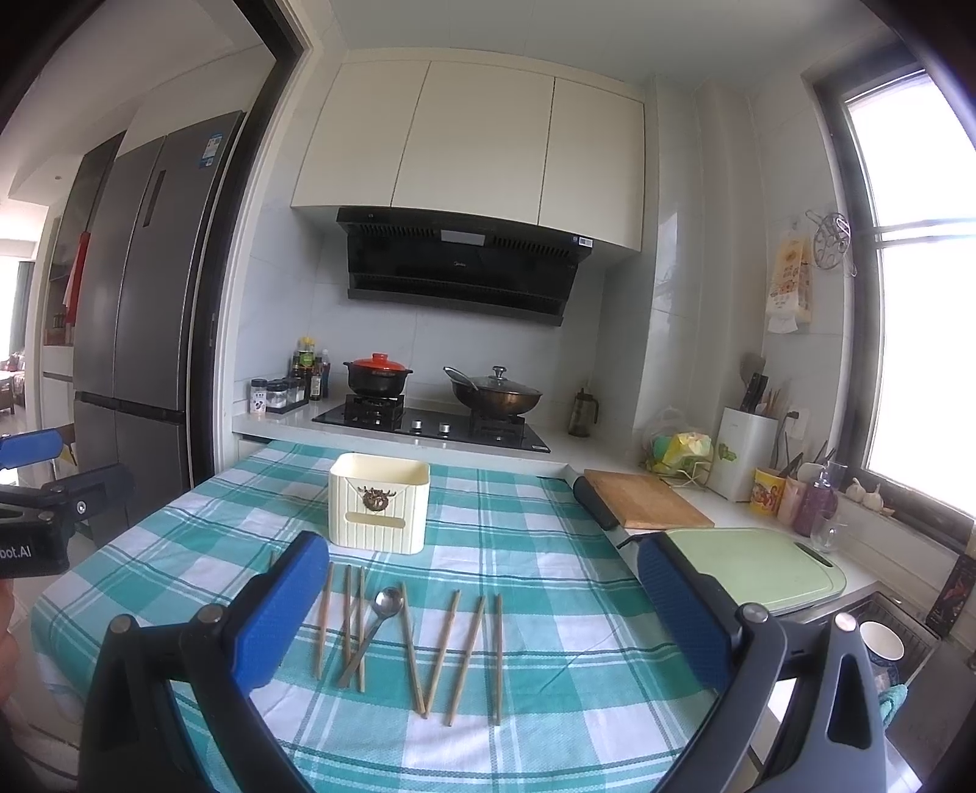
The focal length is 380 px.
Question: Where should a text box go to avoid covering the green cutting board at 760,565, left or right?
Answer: left

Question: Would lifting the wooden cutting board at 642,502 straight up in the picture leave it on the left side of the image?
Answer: no

